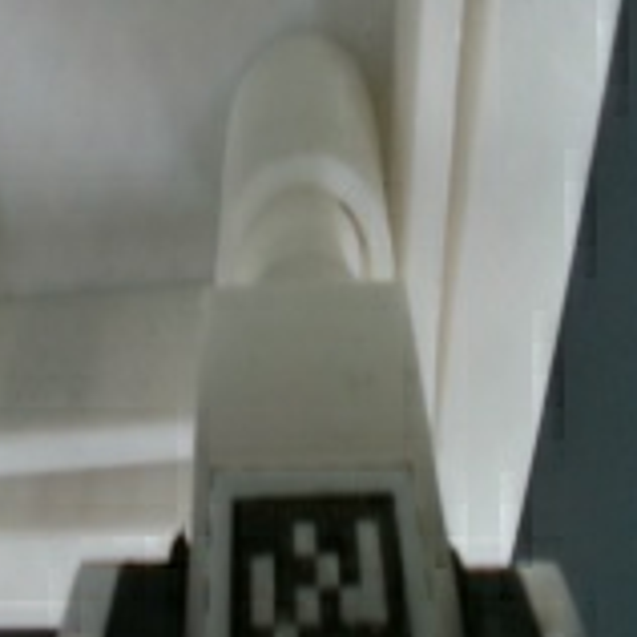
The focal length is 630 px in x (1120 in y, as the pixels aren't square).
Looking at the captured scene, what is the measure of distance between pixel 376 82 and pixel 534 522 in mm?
103

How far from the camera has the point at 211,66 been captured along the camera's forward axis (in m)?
0.136

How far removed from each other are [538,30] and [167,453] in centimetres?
9.4

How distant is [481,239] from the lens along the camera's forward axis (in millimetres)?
126

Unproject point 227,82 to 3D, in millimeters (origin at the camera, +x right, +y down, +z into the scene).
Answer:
(-20, -29, 137)

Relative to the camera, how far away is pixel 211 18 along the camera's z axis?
5.17 inches

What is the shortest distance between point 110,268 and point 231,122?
40mm

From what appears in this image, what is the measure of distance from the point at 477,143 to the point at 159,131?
0.069m

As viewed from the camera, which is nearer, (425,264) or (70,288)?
(425,264)

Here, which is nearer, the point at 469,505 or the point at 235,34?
the point at 235,34

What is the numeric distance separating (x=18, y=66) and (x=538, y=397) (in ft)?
0.390

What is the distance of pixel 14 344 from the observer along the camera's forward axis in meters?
0.149

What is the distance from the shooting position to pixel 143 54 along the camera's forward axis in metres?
0.134

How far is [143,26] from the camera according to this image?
13.1cm

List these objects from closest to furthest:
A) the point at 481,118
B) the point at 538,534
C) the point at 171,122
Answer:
the point at 481,118 → the point at 171,122 → the point at 538,534

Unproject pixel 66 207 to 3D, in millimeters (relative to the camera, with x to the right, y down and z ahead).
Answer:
(-60, -15, 147)

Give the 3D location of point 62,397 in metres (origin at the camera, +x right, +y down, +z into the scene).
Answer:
(-0.059, 0.010, 0.145)

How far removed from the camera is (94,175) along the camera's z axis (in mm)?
144

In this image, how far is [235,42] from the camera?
0.438 feet

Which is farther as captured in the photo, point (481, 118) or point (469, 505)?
point (469, 505)

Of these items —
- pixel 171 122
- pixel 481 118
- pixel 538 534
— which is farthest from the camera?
pixel 538 534

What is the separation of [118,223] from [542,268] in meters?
0.094

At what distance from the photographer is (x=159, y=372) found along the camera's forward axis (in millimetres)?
150
